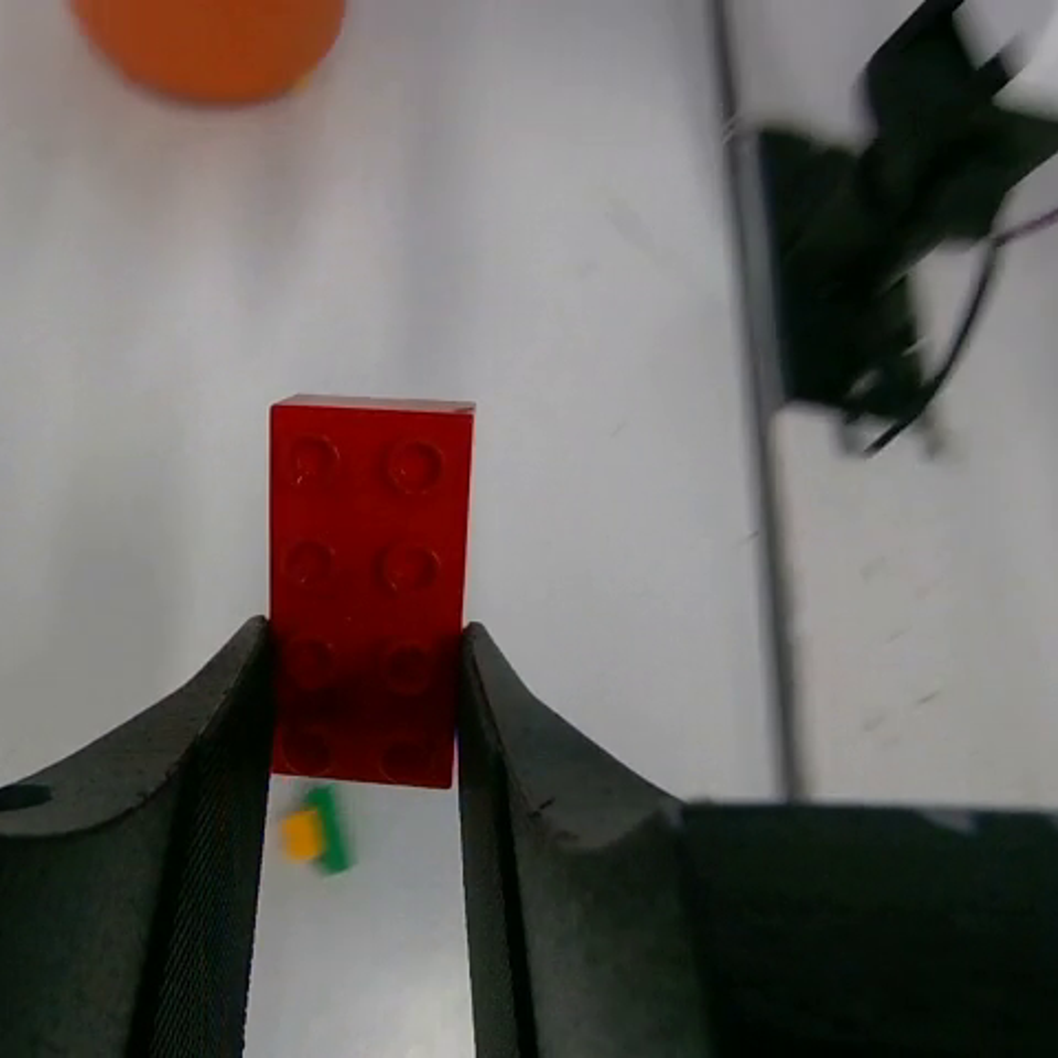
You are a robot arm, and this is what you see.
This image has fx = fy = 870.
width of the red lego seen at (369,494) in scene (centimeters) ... 3.0
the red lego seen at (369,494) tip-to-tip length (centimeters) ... 6.2
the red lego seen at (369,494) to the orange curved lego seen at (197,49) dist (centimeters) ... 35.3
